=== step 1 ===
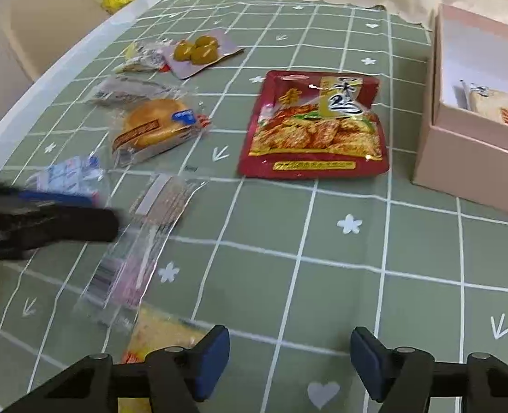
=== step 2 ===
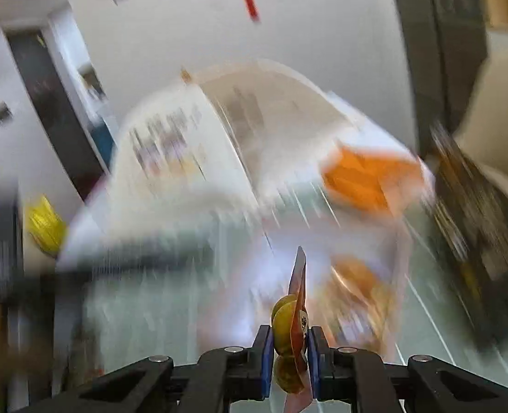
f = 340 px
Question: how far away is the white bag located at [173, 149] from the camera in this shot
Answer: approximately 684mm

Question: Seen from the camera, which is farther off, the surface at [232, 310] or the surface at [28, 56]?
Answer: the surface at [28, 56]

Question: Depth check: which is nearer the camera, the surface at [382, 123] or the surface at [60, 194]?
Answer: the surface at [382, 123]

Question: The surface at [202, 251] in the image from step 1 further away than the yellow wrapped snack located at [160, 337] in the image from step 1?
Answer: yes

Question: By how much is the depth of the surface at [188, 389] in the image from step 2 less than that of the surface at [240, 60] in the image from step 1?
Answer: 265mm

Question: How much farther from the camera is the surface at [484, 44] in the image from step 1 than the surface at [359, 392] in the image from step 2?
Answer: 191mm

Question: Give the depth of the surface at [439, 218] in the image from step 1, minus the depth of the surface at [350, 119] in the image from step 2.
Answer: -639mm

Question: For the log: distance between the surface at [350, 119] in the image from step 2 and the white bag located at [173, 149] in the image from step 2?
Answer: approximately 440mm

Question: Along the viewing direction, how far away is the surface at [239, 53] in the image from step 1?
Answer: approximately 345mm

